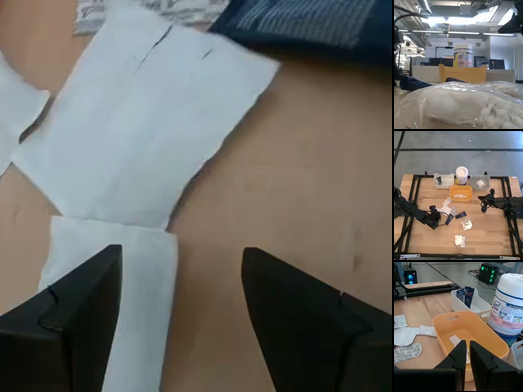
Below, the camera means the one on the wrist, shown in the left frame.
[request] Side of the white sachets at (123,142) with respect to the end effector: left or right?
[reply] left
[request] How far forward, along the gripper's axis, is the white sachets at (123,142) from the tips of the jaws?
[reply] 4.6 centimeters
